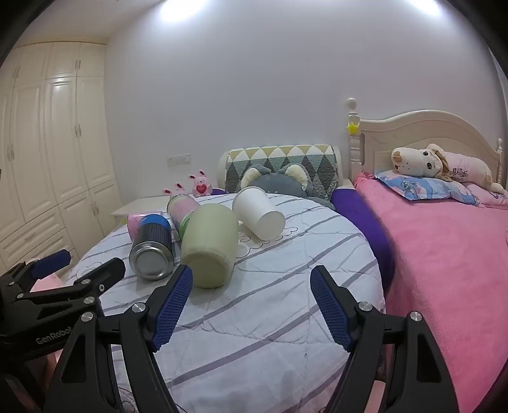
**Question:** Checking: how far is the striped cloth from my camera right now? Use a full sentence.
**Answer:** The camera is separated from the striped cloth by 5.6 inches.

**Question:** How wide does the hand have to open to take the white paper cup? Use a full sentence.
**Answer:** A grasp on the white paper cup requires a jaw opening of about 2.2 inches.

**Question:** From the camera, how far is the white paper cup? Use a full sentence.
**Answer:** The white paper cup appears at a camera distance of 12.2 inches.

